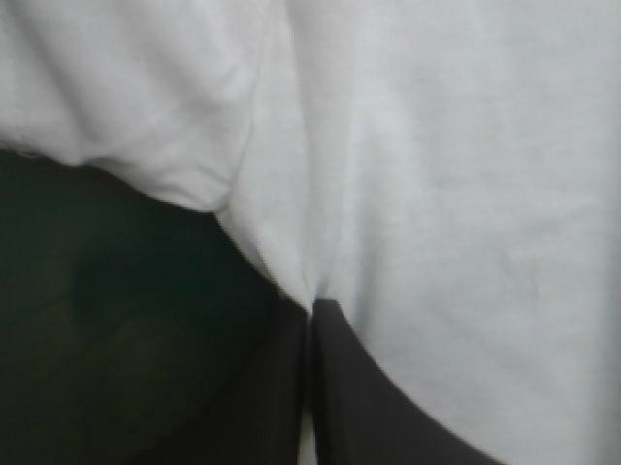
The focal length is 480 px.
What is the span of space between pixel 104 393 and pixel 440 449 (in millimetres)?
91

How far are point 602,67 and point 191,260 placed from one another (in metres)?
0.11

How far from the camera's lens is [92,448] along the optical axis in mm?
122

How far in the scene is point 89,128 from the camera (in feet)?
0.35

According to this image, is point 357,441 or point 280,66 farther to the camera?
point 280,66

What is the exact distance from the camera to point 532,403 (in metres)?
0.13

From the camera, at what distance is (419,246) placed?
4.70 inches

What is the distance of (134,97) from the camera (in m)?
0.11

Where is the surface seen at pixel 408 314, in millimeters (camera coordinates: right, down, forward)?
(26, 27, 123)

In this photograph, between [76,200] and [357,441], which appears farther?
[76,200]

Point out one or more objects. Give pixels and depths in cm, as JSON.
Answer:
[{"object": "T-shirt", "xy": [437, 174], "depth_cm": 11.9}, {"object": "point", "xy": [310, 308], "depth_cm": 11.0}]

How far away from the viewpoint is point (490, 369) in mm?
128

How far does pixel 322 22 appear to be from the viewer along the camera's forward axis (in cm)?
11.0

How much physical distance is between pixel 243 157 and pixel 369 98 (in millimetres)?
33

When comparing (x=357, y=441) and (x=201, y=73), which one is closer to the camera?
(x=357, y=441)

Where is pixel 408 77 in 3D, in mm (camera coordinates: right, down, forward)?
(24, -32, 116)

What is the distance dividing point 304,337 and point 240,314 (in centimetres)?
2.5

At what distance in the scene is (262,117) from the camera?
0.11 meters
